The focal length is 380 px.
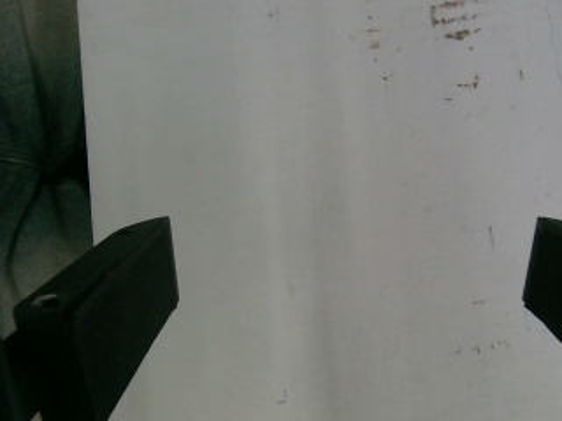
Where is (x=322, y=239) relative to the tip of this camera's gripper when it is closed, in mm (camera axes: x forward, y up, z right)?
(117, -11, 6)

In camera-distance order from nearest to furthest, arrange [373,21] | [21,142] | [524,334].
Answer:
[524,334], [373,21], [21,142]

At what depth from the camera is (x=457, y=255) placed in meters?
0.222

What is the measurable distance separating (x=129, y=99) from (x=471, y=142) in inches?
8.42

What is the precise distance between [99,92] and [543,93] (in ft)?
0.916

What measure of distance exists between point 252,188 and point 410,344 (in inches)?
5.21

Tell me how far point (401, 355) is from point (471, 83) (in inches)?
6.84

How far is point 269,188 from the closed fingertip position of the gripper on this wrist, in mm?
126

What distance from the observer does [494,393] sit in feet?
0.699

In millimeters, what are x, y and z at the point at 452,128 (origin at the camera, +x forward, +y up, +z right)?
(229, 51, 107)

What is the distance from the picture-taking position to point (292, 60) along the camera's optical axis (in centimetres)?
24.0

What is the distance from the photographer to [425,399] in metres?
0.215

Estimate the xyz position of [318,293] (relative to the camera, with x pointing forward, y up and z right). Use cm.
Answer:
(22.5, -4.9, 2.3)

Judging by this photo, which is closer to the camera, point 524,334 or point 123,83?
point 524,334

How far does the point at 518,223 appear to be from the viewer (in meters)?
0.221

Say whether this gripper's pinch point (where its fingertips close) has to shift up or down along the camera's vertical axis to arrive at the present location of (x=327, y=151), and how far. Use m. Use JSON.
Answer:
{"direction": "up", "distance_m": 0.042}

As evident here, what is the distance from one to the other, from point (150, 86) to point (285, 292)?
0.151 meters

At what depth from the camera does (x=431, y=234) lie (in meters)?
0.224

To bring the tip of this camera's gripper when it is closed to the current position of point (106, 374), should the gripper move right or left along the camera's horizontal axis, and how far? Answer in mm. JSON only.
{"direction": "left", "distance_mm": 51}

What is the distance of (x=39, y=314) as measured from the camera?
63mm

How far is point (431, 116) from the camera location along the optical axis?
0.230m

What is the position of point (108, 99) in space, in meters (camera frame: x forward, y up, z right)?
(0.245, 0.069, -0.106)

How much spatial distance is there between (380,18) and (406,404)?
9.36 inches

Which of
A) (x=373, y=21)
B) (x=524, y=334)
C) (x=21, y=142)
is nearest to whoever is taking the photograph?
(x=524, y=334)

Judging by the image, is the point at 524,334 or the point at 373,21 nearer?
the point at 524,334

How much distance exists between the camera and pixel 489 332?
0.710 feet
